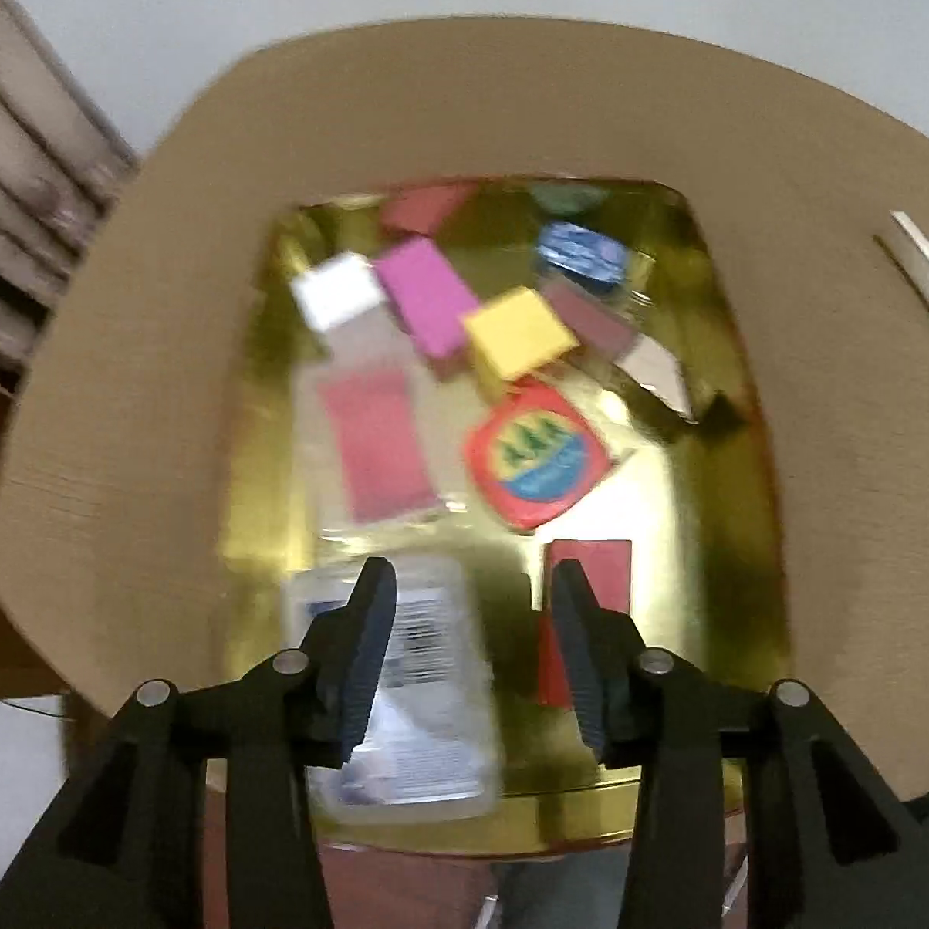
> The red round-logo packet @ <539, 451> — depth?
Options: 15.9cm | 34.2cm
15.9cm
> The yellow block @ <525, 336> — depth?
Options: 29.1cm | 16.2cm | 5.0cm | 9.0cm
16.2cm
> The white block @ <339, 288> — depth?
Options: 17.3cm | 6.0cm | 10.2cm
17.3cm
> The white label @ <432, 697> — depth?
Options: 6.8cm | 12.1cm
12.1cm
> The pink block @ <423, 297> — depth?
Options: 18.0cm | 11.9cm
18.0cm
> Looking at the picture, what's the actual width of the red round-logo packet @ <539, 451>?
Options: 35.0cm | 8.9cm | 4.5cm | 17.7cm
4.5cm
